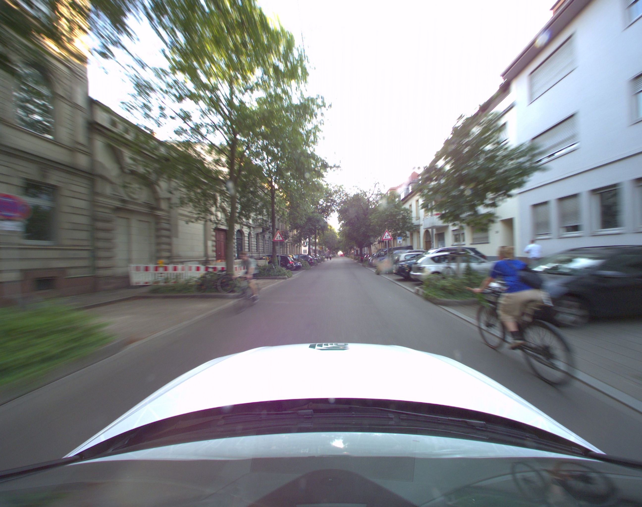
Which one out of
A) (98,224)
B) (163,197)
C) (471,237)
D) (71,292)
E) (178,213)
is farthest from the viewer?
(471,237)

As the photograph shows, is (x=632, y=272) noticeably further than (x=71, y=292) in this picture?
No

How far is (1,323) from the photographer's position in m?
3.10

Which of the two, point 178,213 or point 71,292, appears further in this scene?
point 178,213

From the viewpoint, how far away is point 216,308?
7324 mm

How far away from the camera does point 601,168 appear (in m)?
8.78

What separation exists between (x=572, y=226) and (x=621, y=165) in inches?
204

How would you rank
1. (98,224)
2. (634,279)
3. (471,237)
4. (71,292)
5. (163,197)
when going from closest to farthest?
(634,279) → (71,292) → (98,224) → (163,197) → (471,237)

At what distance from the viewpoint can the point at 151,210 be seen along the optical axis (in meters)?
13.0

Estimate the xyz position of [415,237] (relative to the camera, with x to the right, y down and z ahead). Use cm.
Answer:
(1145, -179, 3045)

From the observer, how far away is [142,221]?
12.9m

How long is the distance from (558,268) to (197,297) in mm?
11209

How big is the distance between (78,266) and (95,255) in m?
0.77

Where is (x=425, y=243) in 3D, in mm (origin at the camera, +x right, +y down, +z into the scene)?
(11449, -931, 27517)

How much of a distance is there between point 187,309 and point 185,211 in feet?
35.7

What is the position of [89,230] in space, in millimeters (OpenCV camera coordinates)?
(-9636, -855, 9795)

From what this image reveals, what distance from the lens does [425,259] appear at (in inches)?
417

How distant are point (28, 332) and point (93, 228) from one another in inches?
351

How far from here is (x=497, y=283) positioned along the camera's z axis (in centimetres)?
343

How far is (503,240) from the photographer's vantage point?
14362 millimetres

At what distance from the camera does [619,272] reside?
5.03m

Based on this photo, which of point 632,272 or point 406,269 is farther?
point 406,269

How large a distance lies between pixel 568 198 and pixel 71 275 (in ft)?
66.2
